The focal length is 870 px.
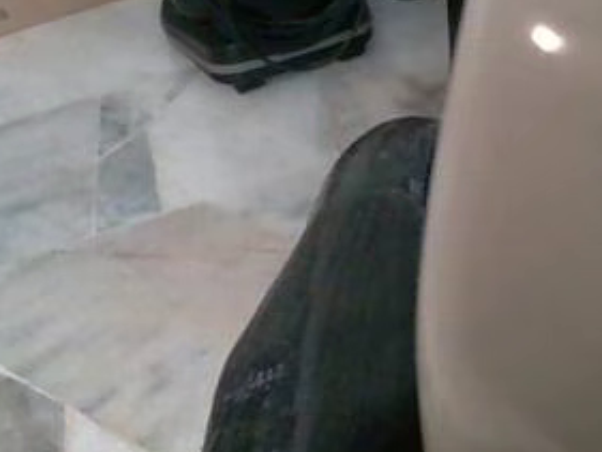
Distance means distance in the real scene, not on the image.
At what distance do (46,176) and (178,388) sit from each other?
1.380 ft

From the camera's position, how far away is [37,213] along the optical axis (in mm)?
1185

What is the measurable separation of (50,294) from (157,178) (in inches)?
8.17

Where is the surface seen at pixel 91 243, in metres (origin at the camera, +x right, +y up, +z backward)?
(-0.252, -0.019, -1.128)

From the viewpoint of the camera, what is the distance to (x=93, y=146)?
126.1cm

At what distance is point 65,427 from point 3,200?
0.383 m

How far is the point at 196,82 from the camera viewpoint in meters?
1.327

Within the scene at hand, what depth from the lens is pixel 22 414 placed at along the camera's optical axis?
0.974 metres

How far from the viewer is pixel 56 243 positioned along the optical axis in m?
1.139

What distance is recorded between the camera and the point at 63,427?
95.4cm

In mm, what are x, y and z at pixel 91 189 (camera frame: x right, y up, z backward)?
(-268, 50, -1198)

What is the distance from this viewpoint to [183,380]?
96.6 centimetres

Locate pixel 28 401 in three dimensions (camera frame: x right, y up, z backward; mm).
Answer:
(-280, -183, -985)

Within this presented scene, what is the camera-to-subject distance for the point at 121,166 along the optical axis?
1.222 metres

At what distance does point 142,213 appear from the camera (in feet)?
3.780

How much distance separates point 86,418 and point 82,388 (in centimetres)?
3.8
